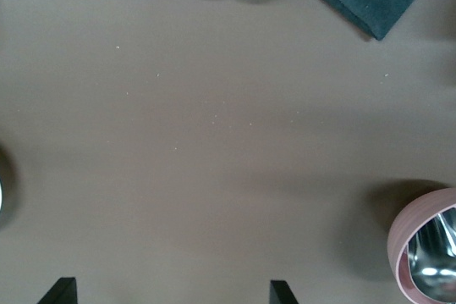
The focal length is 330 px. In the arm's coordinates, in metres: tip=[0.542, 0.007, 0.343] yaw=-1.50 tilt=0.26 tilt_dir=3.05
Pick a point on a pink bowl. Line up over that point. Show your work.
Pink bowl: pixel (438, 201)
Going straight down, the gripper lands at: (197, 124)
Gap right in the image ≈ 0.331 m
Gap up in the image ≈ -0.090 m
Image right, in the arm's axes = (cos(yaw), sin(yaw)) = (cos(-1.50), sin(-1.50)) = (0.071, -0.997)
Image up, in the arm's axes = (-sin(yaw), cos(yaw)) = (0.997, 0.071)
Move = gap right × image right + gap up × image up = 0.331 × (0.071, -0.997) + (-0.090) × (0.997, 0.071) = (-0.066, -0.336) m
Target = tip + move = (0.542, 0.007) + (-0.066, -0.336) = (0.476, -0.329) m
Length of the move = √((-0.066)² + (-0.336)²) = 0.342 m
Lined up already (within 0.02 m)? 0.342 ≥ 0.02, so no
